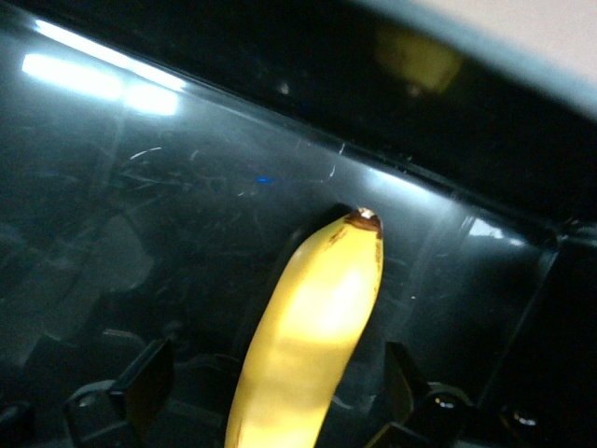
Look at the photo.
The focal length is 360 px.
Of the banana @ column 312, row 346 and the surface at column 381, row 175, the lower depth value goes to the banana @ column 312, row 346.
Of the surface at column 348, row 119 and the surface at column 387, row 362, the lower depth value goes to the surface at column 348, row 119.
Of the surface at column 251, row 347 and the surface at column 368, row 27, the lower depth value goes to the surface at column 368, row 27.
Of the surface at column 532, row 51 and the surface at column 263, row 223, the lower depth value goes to the surface at column 532, row 51.
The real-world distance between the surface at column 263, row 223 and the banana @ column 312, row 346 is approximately 0.057 m.
